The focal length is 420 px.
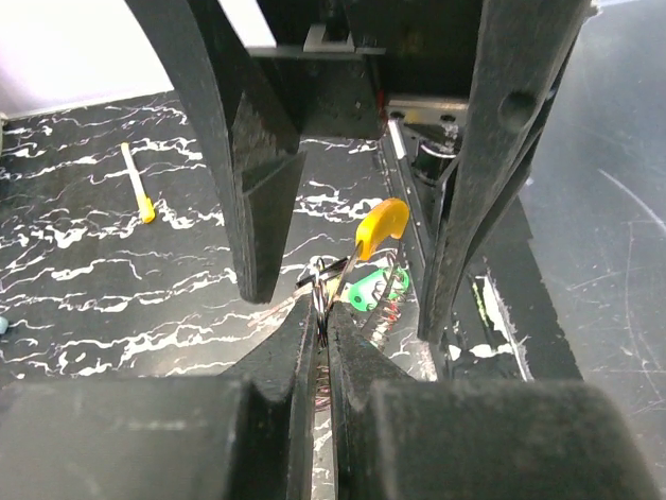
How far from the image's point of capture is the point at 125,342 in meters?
0.453

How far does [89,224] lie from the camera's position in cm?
52.9

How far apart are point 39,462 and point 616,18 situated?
2.726 ft

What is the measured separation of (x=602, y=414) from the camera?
3.3cm

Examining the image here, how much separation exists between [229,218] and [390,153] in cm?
42.7

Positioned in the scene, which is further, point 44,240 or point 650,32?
point 650,32

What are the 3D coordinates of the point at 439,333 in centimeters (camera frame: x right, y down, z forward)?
(3.7, 2.9, 14.5)

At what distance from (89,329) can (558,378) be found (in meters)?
0.501

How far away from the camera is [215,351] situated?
0.441 m

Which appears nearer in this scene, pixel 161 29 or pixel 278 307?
pixel 161 29

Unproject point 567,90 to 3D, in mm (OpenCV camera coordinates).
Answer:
(322, -218, 572)

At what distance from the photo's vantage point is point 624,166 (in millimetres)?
512

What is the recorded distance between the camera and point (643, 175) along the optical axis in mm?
504

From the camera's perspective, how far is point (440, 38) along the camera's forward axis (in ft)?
0.400

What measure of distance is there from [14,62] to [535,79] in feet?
2.486

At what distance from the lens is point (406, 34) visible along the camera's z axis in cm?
12.3

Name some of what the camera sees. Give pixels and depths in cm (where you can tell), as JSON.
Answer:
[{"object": "yellow-headed key", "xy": [383, 224], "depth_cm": 17.2}, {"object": "green-headed key", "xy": [365, 291]}]
